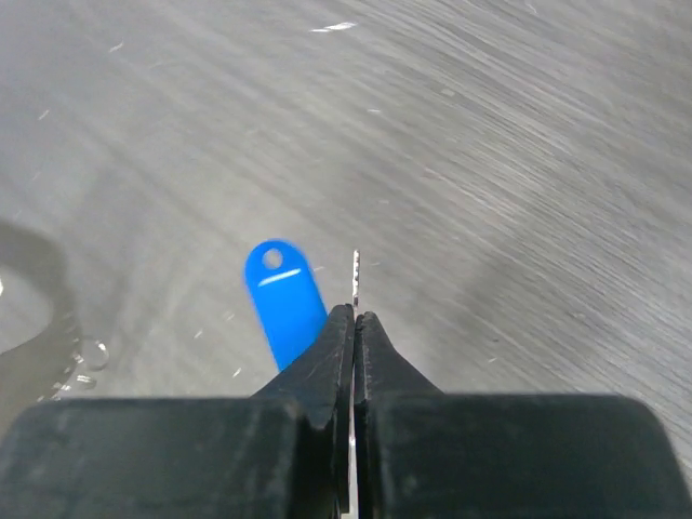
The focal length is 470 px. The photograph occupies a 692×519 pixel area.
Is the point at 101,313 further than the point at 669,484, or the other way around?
the point at 101,313

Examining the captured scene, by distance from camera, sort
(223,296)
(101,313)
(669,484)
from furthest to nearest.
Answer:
1. (101,313)
2. (223,296)
3. (669,484)

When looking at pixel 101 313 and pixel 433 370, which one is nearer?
pixel 433 370

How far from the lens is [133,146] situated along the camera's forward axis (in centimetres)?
31.8

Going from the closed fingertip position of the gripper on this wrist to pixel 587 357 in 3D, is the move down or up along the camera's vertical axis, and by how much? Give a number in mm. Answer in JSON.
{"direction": "down", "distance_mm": 28}

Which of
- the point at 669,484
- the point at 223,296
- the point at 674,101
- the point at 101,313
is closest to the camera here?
the point at 669,484

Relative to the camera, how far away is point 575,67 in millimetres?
243

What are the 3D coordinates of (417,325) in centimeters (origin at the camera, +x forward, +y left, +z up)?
(25.0, -3.9, -3.6)

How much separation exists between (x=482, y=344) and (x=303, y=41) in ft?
0.690

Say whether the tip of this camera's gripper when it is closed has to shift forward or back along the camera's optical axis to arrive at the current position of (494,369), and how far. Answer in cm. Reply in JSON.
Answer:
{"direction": "forward", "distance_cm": 8.8}

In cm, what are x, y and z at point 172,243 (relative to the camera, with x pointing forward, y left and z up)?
(30.1, 11.0, 1.0)

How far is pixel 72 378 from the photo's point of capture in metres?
0.310

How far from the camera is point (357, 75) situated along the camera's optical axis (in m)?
0.279

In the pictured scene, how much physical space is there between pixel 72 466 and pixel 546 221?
0.242 meters

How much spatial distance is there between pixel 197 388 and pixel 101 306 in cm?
8.9

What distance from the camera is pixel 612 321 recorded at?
22.4 centimetres

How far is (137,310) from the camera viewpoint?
302 millimetres

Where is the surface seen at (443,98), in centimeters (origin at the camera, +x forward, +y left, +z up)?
(26.2, -5.5, 9.0)

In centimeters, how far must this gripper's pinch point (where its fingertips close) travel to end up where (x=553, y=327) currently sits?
13.1

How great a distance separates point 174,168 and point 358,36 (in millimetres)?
142

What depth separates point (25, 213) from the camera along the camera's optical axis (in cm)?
33.8

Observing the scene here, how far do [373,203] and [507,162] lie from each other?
0.076m

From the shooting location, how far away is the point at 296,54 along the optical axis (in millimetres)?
292

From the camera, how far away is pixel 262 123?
0.960ft

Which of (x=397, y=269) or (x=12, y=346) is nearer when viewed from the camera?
(x=397, y=269)

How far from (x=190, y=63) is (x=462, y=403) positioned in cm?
33.2

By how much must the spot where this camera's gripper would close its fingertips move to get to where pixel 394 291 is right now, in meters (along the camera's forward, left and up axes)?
(0.108, -0.024, 0.002)
